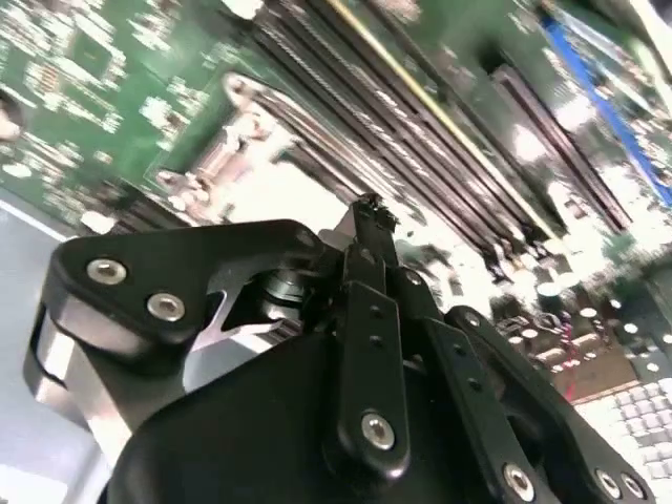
The 3D distance between the point at column 429, row 68 and the point at column 415, row 306 comes to 8.3 centimetres.
The 3D distance between the point at column 27, row 336 and the point at column 110, row 410 comes to 14.0 centimetres.
The 3D distance between the point at column 188, row 104 and the point at column 655, row 317 comes to 22.8 centimetres.
The range from the camera to the point at column 415, row 306 is 10.9 centimetres.
The camera's distance to the point at column 118, row 195 is greater than its distance to the point at column 110, row 410 by 12.2 centimetres.
The point at column 188, row 104 is at a depth of 15.7 centimetres.
